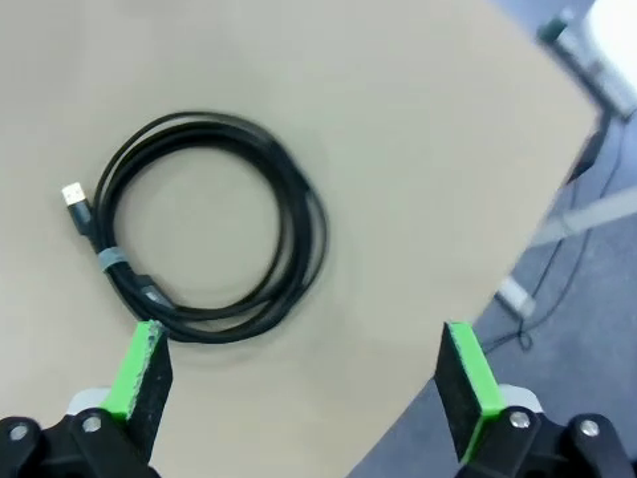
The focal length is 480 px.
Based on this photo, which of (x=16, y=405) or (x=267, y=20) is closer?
(x=16, y=405)

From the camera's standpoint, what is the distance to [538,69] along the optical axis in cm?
40.0

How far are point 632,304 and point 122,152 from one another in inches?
65.04

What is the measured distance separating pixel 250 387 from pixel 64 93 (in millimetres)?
250

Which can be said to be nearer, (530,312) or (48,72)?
(48,72)

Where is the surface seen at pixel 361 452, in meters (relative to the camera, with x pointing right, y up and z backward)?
(0.031, -0.147, -0.309)

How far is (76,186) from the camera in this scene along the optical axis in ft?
0.950

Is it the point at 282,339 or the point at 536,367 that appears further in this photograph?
the point at 536,367

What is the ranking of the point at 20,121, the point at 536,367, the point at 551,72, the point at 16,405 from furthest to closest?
the point at 536,367 > the point at 551,72 > the point at 20,121 > the point at 16,405

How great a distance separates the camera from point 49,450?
0.085 metres

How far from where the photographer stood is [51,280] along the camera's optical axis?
0.939ft

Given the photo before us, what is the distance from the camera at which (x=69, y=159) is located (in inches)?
11.90

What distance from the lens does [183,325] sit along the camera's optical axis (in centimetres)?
28.5

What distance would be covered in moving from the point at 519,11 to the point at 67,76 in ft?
5.697

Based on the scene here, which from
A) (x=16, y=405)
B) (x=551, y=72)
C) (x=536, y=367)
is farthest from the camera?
(x=536, y=367)

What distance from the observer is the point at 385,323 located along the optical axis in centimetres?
32.8

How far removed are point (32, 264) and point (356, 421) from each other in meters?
0.246

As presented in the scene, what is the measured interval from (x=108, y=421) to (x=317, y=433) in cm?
23.9

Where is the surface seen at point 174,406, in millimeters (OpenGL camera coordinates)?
(-92, -110, -290)

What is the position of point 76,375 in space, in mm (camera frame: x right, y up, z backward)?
(-158, -91, -279)

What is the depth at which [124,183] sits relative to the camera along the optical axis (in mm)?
301

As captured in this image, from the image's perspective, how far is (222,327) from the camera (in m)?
0.303

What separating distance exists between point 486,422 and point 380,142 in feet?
0.903
